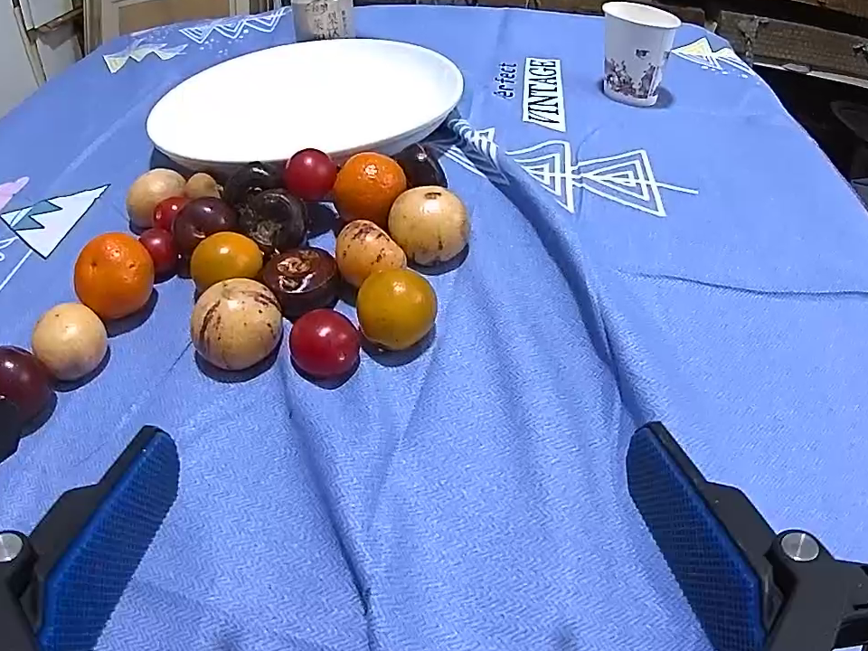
Prompt: If the speckled pale fruit near (71, 343) tows the red tomato near (322, 339) behind it, which way is the pair heading in the image, right or left?
a: right
b: left
Response: b

Prompt: With 12 o'clock as straight ahead, which is closer to the direction of the speckled pale fruit near (71, 343) for a viewer at the camera looking where it looks: 9 o'clock or 3 o'clock?
a: 9 o'clock
b: 3 o'clock
Response: a

